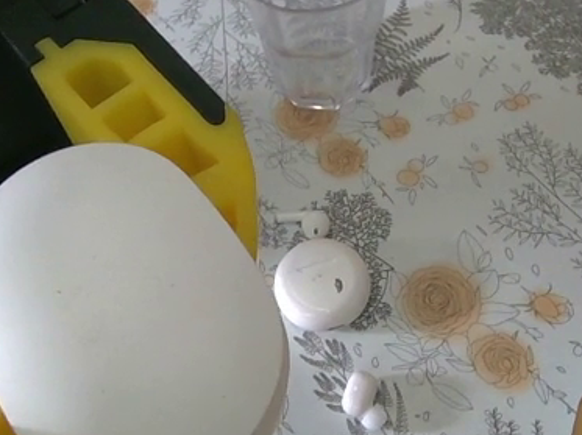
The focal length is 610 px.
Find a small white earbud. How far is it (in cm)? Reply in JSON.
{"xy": [361, 390], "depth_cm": 28.2}
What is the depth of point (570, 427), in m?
0.277
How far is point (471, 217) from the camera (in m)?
0.341
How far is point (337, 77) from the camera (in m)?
0.364
